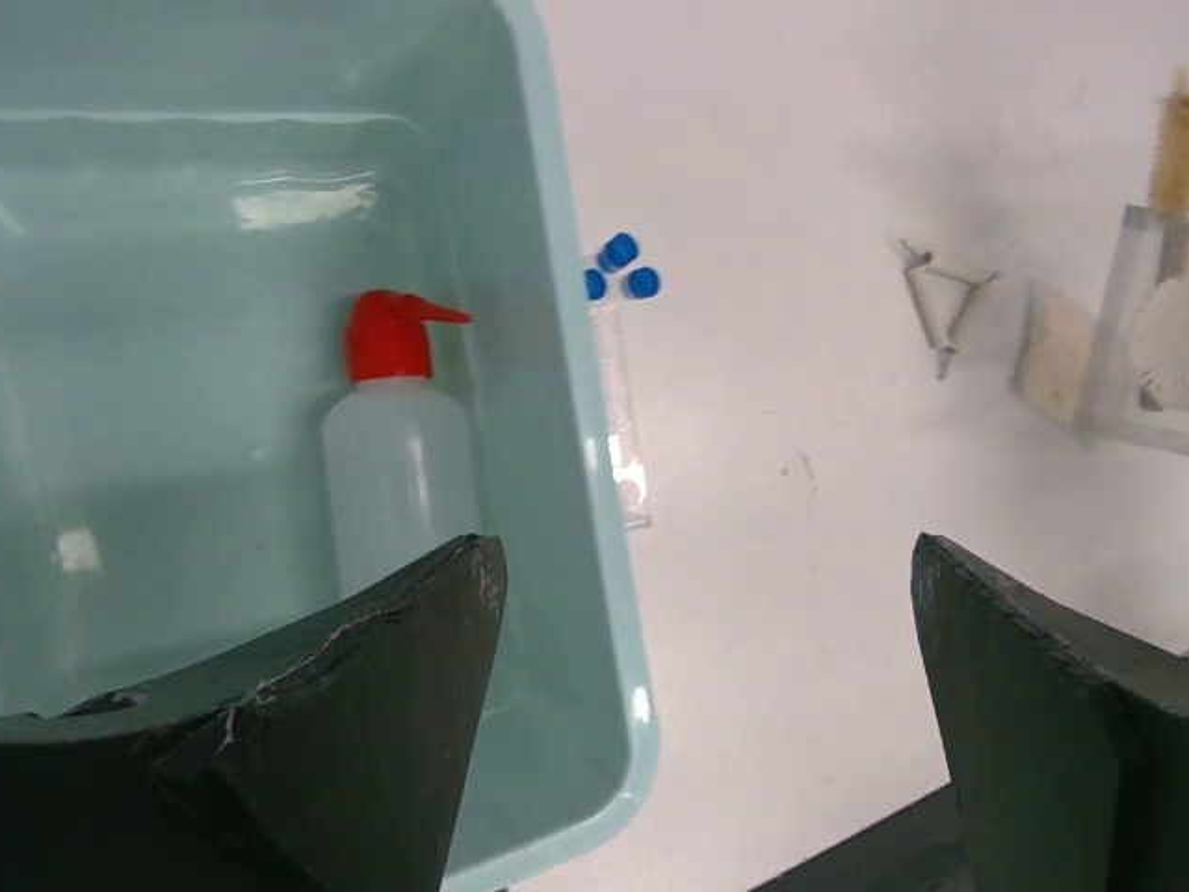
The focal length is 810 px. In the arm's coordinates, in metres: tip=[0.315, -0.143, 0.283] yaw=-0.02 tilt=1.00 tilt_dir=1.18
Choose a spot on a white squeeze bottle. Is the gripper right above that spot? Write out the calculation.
White squeeze bottle: pixel (398, 432)
Spot straight below the gripper: (460, 508)
Offset right in the image ≈ -0.026 m
Offset up in the image ≈ 0.031 m
Image right, in the arm's axes = (cos(yaw), sin(yaw)) = (cos(-0.02), sin(-0.02)) = (1.000, -0.020)
Image up, in the arm's axes = (-sin(yaw), cos(yaw)) = (0.020, 1.000)
Move = offset right · image right + offset up · image up = -0.026 · (1.000, -0.020) + 0.031 · (0.020, 1.000) = (-0.025, 0.032) m
Target = tip + move = (0.315, -0.143) + (-0.025, 0.032) = (0.290, -0.111) m
Length of the move = √((-0.025)² + 0.032²) = 0.041 m
Lined up (within 0.02 m)? 0.041 ≥ 0.02, so no
